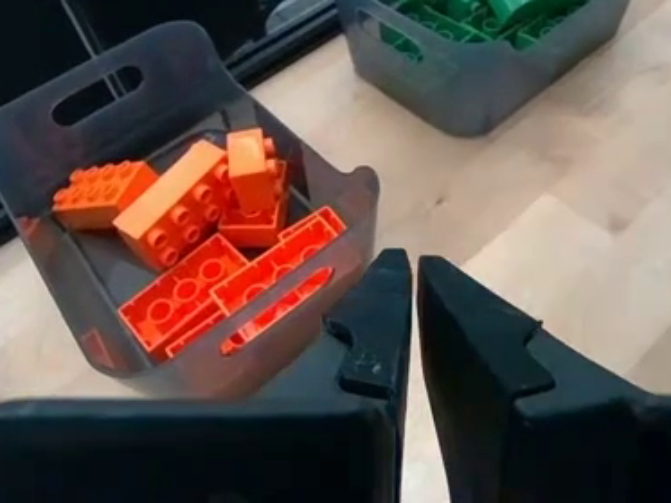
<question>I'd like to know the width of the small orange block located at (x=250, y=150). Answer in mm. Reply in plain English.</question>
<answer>Around 23 millimetres across.</answer>
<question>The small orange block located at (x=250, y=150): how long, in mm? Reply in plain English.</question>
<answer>Around 45 millimetres, longest side.</answer>
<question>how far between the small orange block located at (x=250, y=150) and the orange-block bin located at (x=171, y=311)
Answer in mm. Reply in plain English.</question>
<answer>They're about 91 millimetres apart.</answer>
